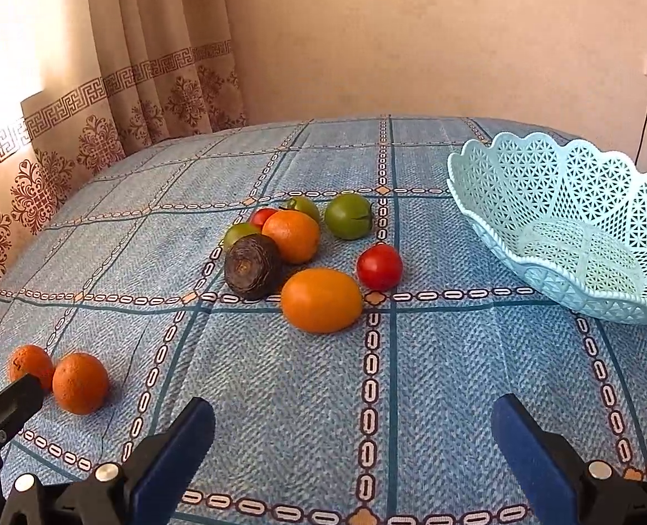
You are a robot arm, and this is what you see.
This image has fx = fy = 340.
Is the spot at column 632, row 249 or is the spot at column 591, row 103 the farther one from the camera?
spot at column 591, row 103
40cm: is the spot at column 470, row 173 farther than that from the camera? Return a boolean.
false
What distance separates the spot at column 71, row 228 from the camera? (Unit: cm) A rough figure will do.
35
